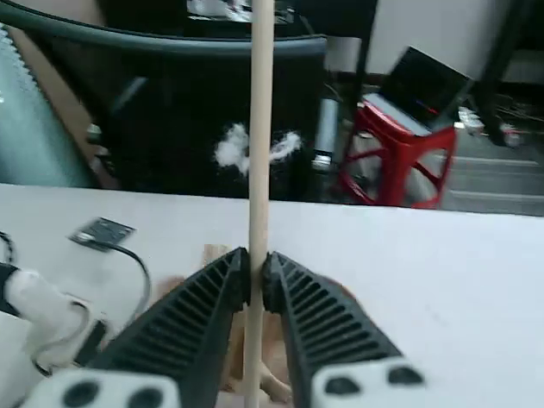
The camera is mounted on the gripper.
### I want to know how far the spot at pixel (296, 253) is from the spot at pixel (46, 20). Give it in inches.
Around 17.9 inches.

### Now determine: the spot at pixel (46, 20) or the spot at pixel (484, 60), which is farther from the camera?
The spot at pixel (484, 60).

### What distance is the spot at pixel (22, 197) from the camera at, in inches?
Around 22.1 inches.

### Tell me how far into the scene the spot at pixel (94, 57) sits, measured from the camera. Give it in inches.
Around 21.7 inches.

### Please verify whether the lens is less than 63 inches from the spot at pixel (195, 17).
Yes.

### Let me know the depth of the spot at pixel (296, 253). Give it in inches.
Around 19.8 inches.

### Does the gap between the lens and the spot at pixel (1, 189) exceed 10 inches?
Yes.

